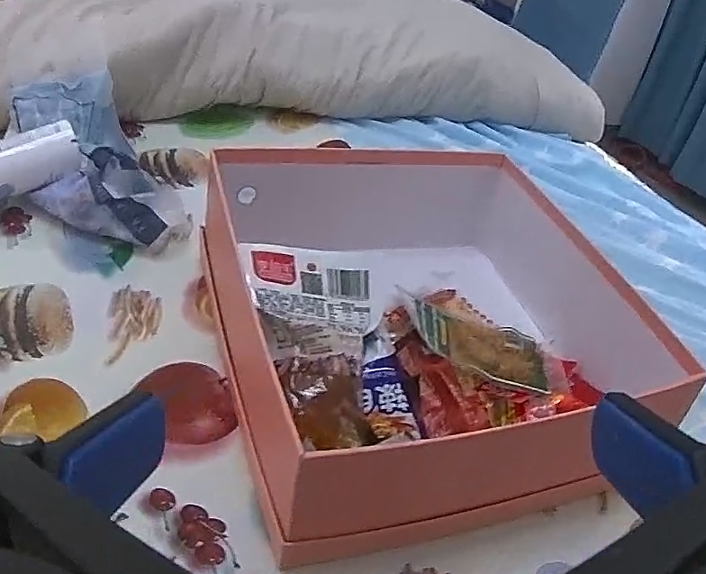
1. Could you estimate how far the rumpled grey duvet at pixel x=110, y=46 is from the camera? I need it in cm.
~75.5 centimeters
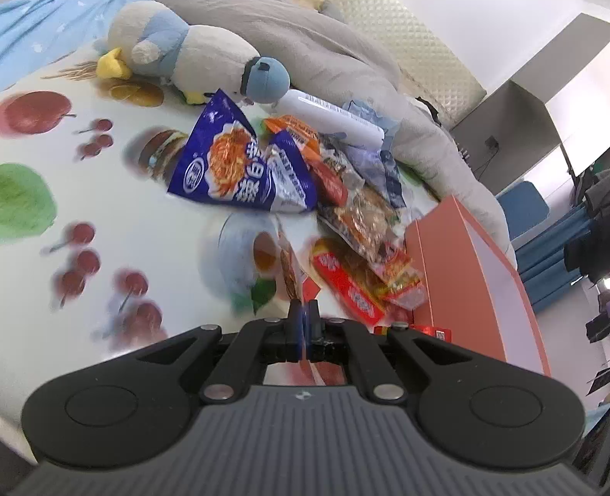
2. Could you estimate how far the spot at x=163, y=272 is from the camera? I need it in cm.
~20.5 centimeters
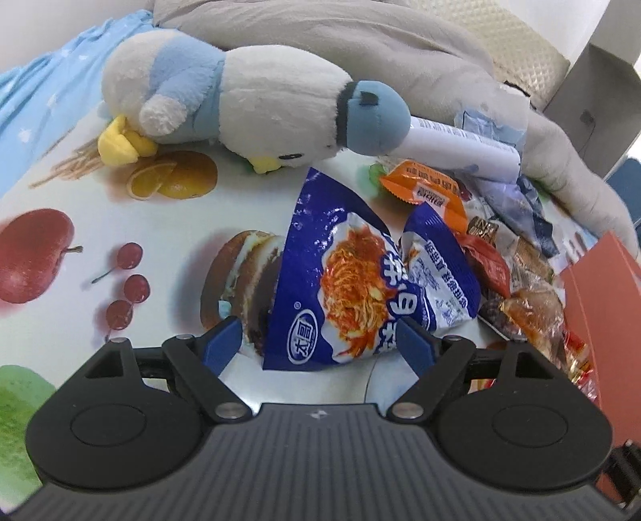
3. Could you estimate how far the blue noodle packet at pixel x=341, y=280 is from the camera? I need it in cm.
~16.9 centimeters
